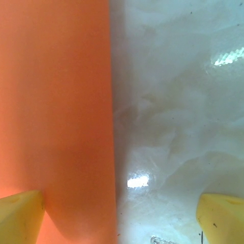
How far ahead of your fingertips is the paper at (36,101), counting only the way the gripper faces, in centimeters? 1.5
How far should you strafe to line up with the paper at (36,101), in centimeters? 3.9 left
From what the wrist cam shows, up or down to be dead-on the paper at (36,101)? up
